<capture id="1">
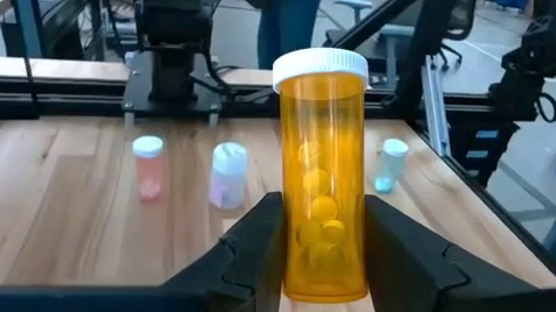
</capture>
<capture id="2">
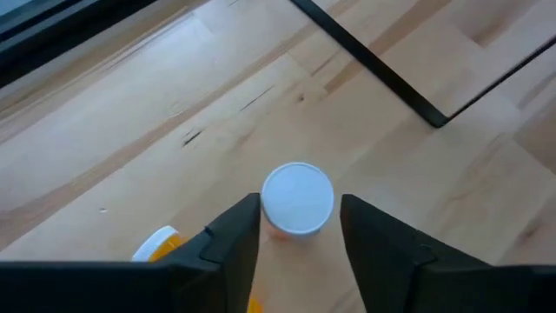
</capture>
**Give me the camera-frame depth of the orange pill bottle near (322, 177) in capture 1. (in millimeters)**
approximately 93 mm

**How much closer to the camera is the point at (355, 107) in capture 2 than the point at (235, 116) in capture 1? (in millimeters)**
360 mm

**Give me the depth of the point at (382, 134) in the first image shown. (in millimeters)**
approximately 556 mm

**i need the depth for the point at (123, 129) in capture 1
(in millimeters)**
approximately 478 mm

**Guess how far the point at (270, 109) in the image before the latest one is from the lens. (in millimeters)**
approximately 545 mm

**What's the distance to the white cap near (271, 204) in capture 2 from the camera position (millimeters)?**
approximately 96 mm

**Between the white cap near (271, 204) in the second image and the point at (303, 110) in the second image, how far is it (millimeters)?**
approximately 94 mm

